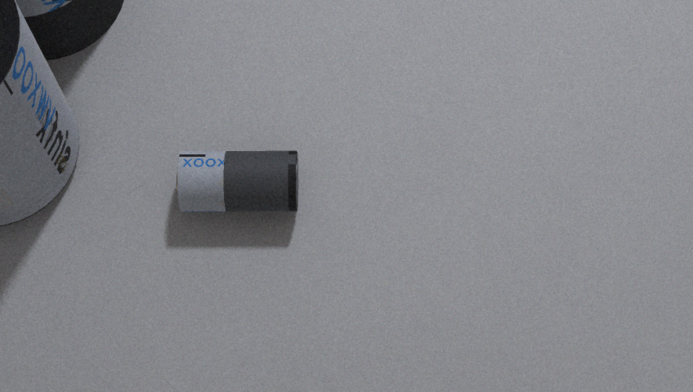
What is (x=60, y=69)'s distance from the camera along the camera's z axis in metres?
0.518

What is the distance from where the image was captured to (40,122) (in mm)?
443

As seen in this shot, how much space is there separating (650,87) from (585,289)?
0.102 m

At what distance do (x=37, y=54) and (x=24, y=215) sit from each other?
0.084m

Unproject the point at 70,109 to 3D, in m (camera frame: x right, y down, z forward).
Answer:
(-0.121, -0.038, 0.497)

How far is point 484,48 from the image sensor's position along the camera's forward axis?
20.64 inches

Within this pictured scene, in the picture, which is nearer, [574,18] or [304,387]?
[304,387]

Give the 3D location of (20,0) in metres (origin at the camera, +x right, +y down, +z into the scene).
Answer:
(-0.135, -0.081, 0.470)

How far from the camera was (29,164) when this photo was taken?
453mm

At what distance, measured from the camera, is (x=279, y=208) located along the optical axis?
48.1cm

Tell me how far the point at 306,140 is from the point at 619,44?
0.500 feet

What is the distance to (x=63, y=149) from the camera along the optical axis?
476 millimetres

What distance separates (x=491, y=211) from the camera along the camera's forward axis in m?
0.496

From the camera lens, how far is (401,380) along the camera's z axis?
18.49 inches

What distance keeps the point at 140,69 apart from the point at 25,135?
9.4 centimetres

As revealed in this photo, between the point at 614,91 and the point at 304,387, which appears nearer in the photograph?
the point at 304,387

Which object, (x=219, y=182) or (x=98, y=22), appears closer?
(x=219, y=182)

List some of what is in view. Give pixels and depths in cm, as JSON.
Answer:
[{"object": "battery", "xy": [238, 180], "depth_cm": 47.3}]
